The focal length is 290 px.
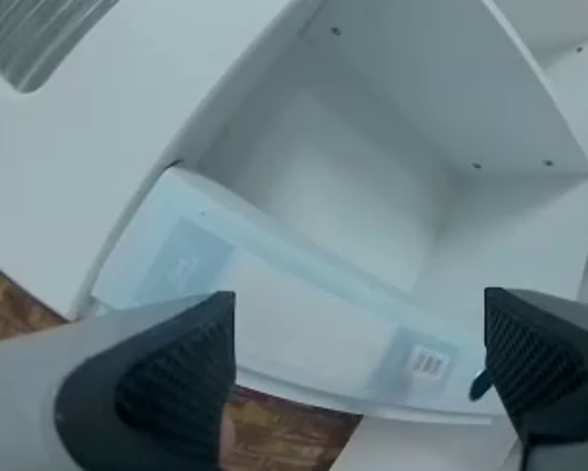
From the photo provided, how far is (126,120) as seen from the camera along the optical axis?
102 millimetres

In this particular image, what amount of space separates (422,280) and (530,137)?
0.282 metres

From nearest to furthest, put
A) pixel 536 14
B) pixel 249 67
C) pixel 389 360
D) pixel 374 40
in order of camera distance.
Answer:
pixel 249 67 < pixel 389 360 < pixel 374 40 < pixel 536 14

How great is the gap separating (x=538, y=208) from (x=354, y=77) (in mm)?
326

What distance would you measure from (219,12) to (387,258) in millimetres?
410

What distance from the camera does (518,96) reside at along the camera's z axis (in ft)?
0.739

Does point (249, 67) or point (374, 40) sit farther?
point (374, 40)

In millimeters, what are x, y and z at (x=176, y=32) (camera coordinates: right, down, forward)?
(-51, -76, 99)

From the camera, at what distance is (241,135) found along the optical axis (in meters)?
0.354

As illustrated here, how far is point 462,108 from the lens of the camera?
0.301 meters

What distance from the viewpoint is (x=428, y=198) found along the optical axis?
44.8 centimetres

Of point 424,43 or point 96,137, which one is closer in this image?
point 96,137

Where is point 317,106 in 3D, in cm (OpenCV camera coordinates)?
(2.7, -17.2, 37.0)

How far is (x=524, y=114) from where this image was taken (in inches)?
9.55

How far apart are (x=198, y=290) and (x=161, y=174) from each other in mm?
46

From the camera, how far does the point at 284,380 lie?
0.140 metres

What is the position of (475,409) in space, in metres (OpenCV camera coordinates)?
(0.124, 0.139, 0.191)

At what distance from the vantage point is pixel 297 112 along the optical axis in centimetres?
36.5

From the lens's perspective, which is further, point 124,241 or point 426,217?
point 426,217

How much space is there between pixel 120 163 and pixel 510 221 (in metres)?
0.446

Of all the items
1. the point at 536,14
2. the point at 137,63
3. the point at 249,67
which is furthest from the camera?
the point at 536,14

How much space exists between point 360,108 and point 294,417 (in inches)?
21.34

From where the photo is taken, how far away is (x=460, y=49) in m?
0.219
